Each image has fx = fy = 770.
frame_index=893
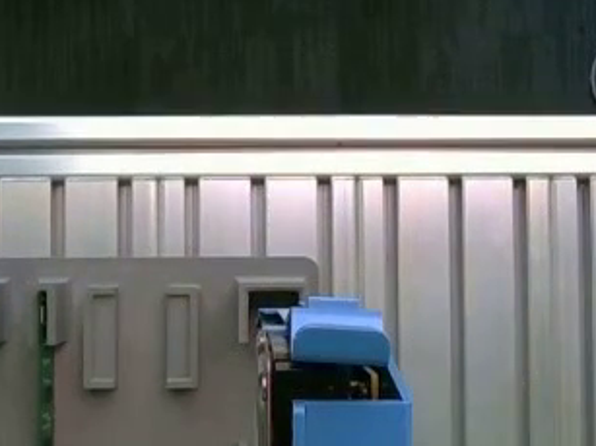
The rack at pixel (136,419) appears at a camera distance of 43.7 cm.
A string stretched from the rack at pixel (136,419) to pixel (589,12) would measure 118.9 cm.
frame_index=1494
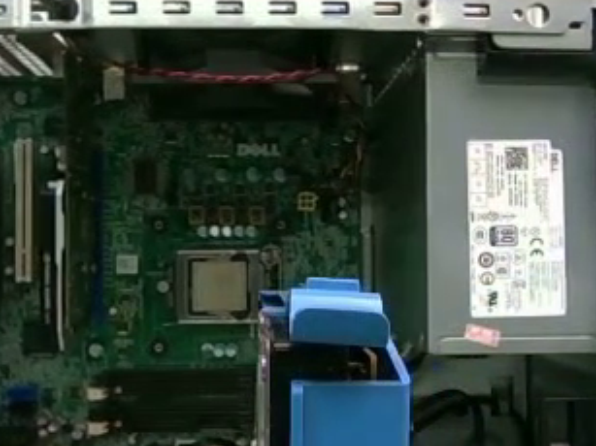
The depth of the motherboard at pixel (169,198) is 46.9 cm.
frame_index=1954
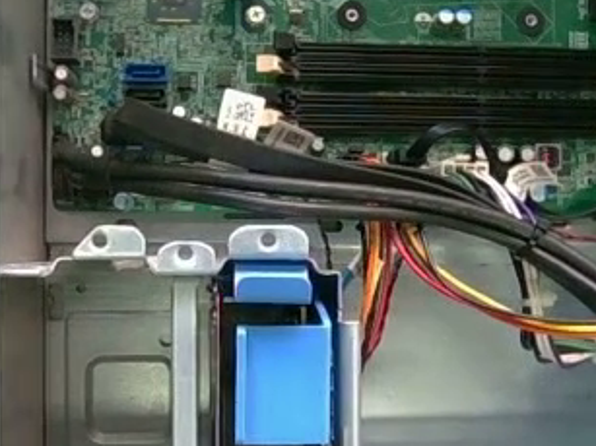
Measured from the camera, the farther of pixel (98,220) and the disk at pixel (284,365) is pixel (98,220).
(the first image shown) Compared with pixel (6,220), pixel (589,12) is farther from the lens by 90.0 cm.
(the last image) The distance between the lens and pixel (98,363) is 31.2 cm.
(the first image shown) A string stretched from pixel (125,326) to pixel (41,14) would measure 100.5 cm.
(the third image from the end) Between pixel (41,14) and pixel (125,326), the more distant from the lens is pixel (41,14).
